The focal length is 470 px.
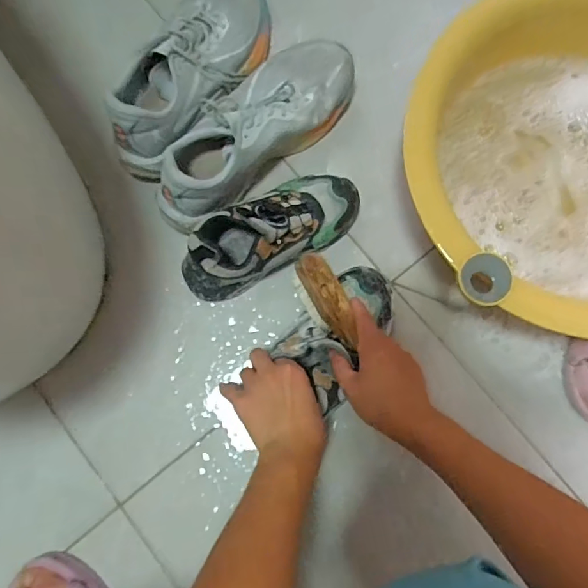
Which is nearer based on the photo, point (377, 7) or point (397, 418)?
point (397, 418)

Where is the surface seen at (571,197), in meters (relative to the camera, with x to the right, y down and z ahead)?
(0.308, -0.107, 0.522)

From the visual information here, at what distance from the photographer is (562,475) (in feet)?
1.728

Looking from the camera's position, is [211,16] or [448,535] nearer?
[448,535]

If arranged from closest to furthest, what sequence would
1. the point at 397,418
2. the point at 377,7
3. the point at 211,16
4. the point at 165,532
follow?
the point at 397,418 → the point at 165,532 → the point at 211,16 → the point at 377,7

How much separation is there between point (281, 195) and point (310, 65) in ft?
0.525

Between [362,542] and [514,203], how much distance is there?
0.410 meters

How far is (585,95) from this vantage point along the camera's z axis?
53.3 cm

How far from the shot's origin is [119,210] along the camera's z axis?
57.8cm

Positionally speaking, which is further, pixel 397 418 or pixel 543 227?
pixel 543 227

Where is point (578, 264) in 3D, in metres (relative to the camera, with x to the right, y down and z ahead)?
(0.309, -0.032, 0.513)

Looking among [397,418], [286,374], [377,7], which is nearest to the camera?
[397,418]

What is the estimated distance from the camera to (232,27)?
57.3cm

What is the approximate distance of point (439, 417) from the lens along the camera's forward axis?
1.270 feet

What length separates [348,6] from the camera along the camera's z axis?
25.62 inches

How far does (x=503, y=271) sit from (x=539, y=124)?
8.71 inches

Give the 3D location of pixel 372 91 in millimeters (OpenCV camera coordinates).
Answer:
(103, -267, 620)

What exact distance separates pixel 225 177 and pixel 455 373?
340 millimetres

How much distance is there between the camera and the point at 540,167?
1.732 feet

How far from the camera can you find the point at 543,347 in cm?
54.8

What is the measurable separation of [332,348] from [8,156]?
39.8 cm

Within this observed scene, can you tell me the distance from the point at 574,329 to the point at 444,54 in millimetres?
285

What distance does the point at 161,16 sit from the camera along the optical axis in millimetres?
618
